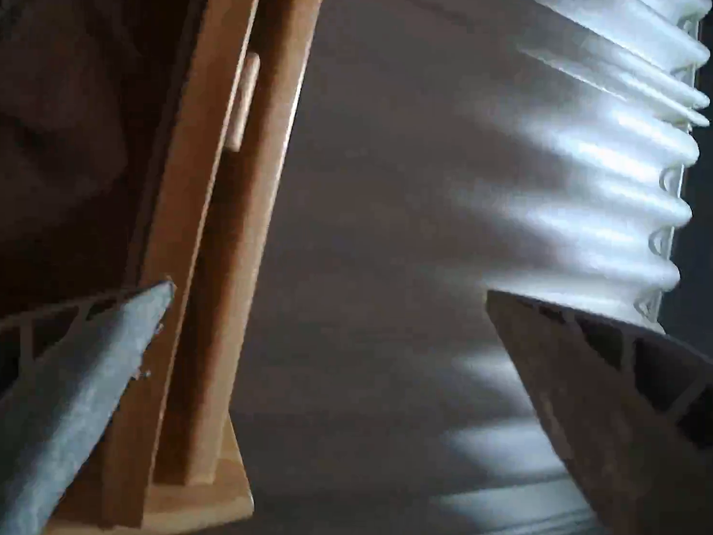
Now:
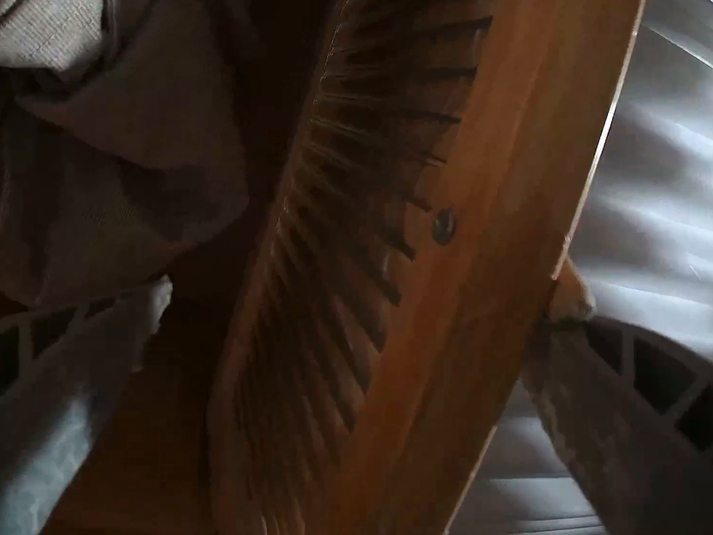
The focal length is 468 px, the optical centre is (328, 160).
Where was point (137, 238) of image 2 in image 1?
[29, 192]
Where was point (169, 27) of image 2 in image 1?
[49, 10]
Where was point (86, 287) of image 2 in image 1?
out of view
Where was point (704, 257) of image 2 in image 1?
[606, 256]
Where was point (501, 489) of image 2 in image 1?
[447, 506]
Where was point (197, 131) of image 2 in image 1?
[74, 95]
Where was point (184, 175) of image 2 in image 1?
[67, 134]
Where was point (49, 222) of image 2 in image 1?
out of view
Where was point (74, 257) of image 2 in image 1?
out of view
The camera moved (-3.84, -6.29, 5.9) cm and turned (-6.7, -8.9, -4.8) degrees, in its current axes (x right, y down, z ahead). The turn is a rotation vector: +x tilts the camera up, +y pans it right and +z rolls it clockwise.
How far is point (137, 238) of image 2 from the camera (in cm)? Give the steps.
Same point in image 1: (29, 192)
Lens distortion: too large to triangulate
Estimated depth ≈ 21.9 cm
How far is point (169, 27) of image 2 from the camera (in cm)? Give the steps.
Same point in image 1: (49, 10)
Lens distortion: too large to triangulate
Estimated depth ≈ 16.9 cm
